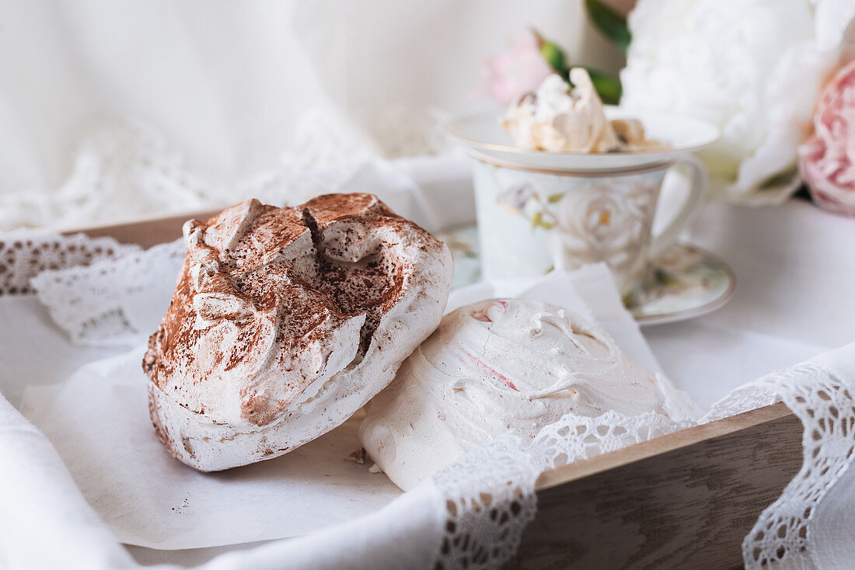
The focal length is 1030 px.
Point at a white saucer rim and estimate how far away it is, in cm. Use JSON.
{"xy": [582, 154], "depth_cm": 45.1}
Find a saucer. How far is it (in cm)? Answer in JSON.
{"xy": [657, 300], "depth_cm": 51.3}
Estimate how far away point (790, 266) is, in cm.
53.2
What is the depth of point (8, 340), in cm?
46.0
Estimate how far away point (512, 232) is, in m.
0.499
